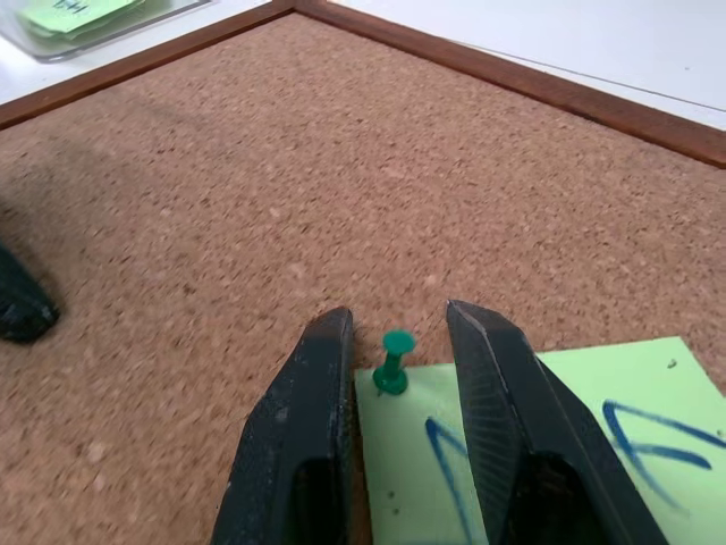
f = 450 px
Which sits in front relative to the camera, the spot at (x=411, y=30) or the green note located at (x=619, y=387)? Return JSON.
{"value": "green note located at (x=619, y=387)"}

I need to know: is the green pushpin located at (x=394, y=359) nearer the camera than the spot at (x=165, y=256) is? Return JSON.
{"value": true}

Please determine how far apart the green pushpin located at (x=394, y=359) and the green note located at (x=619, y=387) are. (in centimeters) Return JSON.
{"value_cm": 4.9}

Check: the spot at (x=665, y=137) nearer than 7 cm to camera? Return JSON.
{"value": false}

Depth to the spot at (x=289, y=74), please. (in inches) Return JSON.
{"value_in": 7.8}

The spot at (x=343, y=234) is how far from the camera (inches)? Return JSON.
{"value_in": 5.1}

